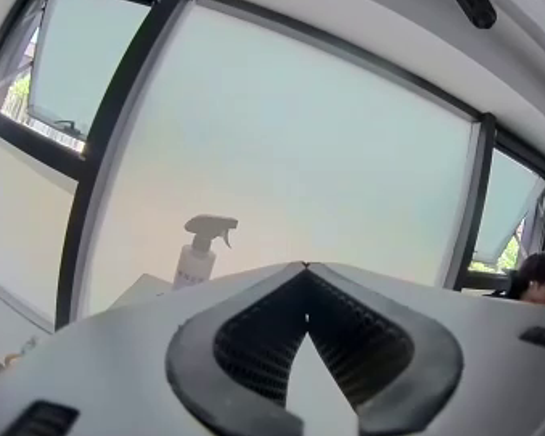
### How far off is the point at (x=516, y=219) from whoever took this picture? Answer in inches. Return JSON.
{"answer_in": 50.2}

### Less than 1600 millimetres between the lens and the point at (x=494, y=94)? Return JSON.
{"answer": true}

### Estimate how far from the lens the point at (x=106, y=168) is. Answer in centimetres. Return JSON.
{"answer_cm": 85.2}

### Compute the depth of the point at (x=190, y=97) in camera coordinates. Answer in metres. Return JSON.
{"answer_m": 0.870}

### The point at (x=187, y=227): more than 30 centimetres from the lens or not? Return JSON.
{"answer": true}

